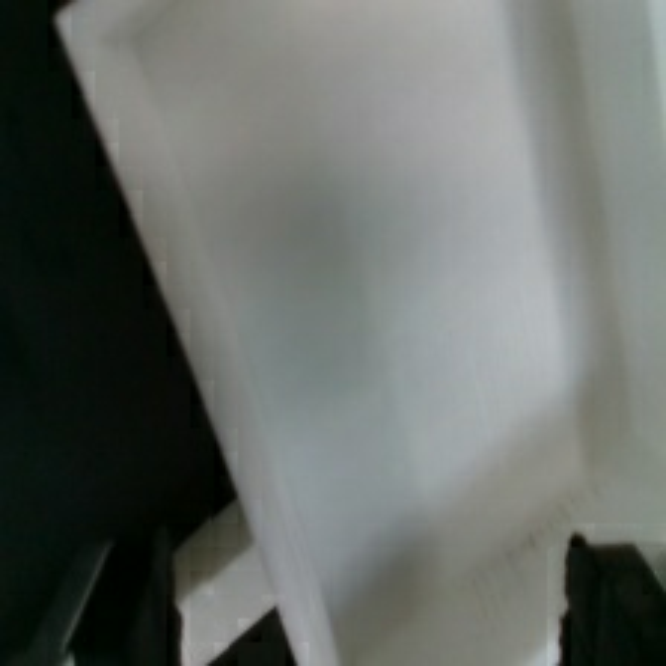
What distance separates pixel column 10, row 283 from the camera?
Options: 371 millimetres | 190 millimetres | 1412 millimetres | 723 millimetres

190 millimetres

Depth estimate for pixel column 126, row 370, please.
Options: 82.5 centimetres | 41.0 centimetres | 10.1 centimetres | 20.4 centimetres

20.4 centimetres

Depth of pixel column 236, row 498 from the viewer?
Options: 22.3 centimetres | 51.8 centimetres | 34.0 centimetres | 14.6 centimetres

22.3 centimetres

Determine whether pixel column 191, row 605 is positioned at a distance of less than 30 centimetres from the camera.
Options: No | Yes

Yes

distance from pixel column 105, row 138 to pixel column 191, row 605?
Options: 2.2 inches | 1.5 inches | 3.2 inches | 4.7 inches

4.7 inches

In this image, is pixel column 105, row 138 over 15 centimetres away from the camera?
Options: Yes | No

Yes

